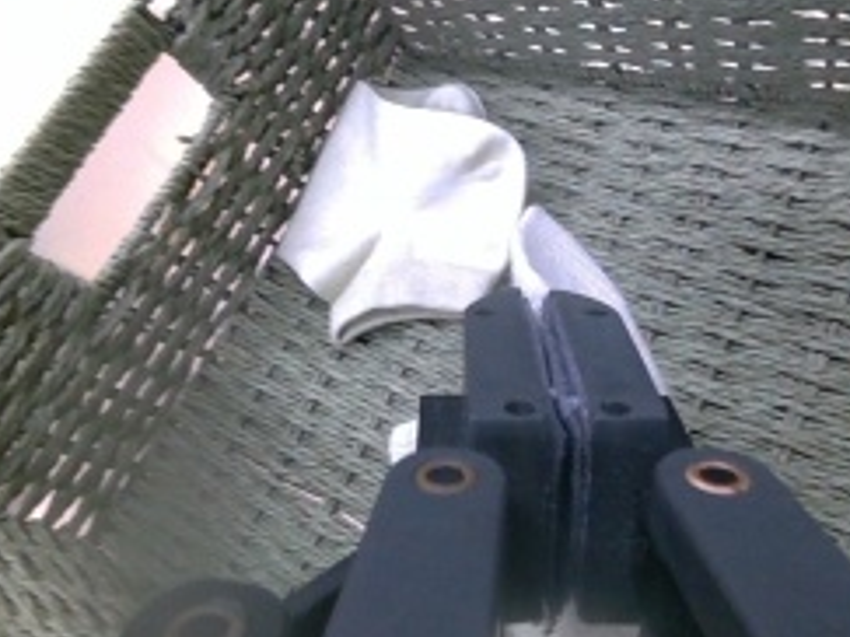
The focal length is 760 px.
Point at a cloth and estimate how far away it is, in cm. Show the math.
Location: (393, 246)
Edge pixels: (354, 339), (469, 87)
Apparent size = sqrt((469 - 354)^2 + (339 - 87)^2) = 277 px
Actual size: about 11.1 cm
Distance = focal length * actual size / apparent size = 760 * 11.1 / 277 = 30.5 cm
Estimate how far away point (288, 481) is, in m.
0.272
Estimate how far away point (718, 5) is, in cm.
23.8
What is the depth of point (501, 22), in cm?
30.1
